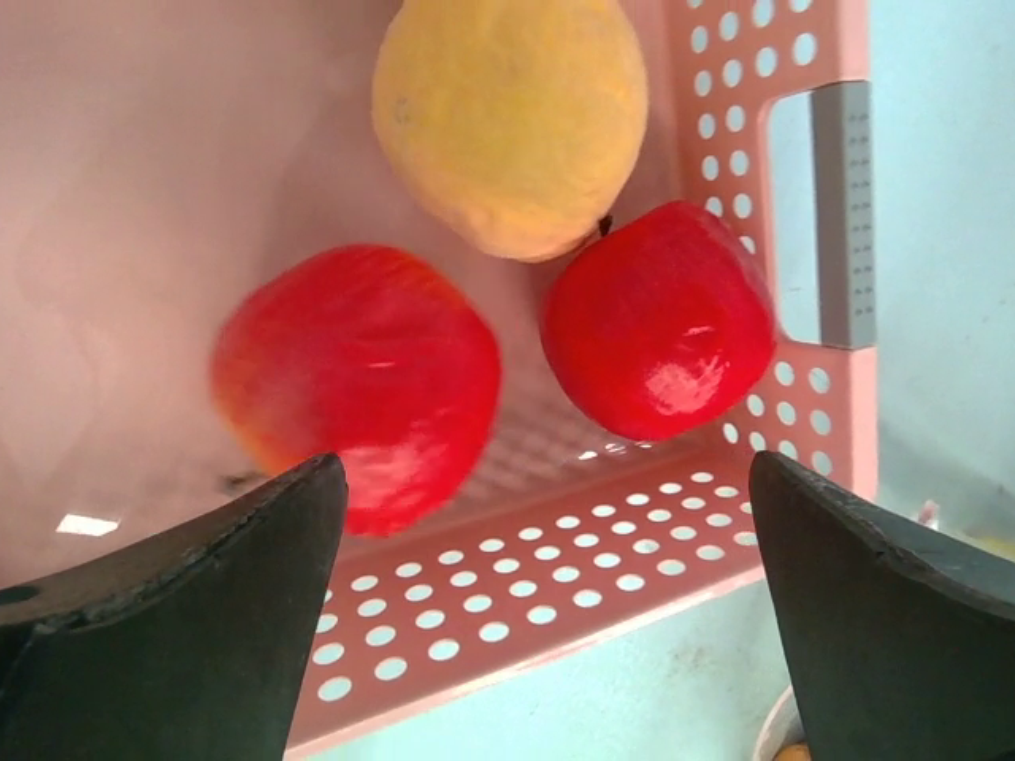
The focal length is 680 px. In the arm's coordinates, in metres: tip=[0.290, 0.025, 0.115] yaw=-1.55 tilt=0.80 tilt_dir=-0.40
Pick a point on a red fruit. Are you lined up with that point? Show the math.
Red fruit: at (658, 333)
Spot straight below the gripper: (487, 422)
Error right in the picture ≈ 0.052 m
Error up in the picture ≈ 0.023 m
Picture right, in the arm's axes = (cos(yaw), sin(yaw)) = (cos(-1.55), sin(-1.55)) = (0.021, -1.000)
Picture up, in the arm's axes = (-sin(yaw), cos(yaw)) = (1.000, 0.021)
Move = error right · picture right + error up · picture up = 0.052 · (0.021, -1.000) + 0.023 · (1.000, 0.021) = (0.024, -0.052) m
Target = tip + move = (0.290, 0.025) + (0.024, -0.052) = (0.314, -0.027) m
Distance to move = √(0.024² + (-0.052)²) = 0.057 m
Lined up (within 0.02 m)? 0.057 ≥ 0.02, so no
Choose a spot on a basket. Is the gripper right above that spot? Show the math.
Basket: at (130, 157)
Spot straight below the gripper: (487, 422)
Error right in the picture ≈ -0.087 m
Error up in the picture ≈ 0.074 m
Picture right, in the arm's axes = (cos(yaw), sin(yaw)) = (cos(-1.55), sin(-1.55)) = (0.021, -1.000)
Picture up, in the arm's axes = (-sin(yaw), cos(yaw)) = (1.000, 0.021)
Move = error right · picture right + error up · picture up = -0.087 · (0.021, -1.000) + 0.074 · (1.000, 0.021) = (0.072, 0.089) m
Target = tip + move = (0.290, 0.025) + (0.072, 0.089) = (0.362, 0.114) m
Distance to move = √(0.072² + 0.089²) = 0.114 m
Lined up (within 0.02 m)? 0.114 ≥ 0.02, so no
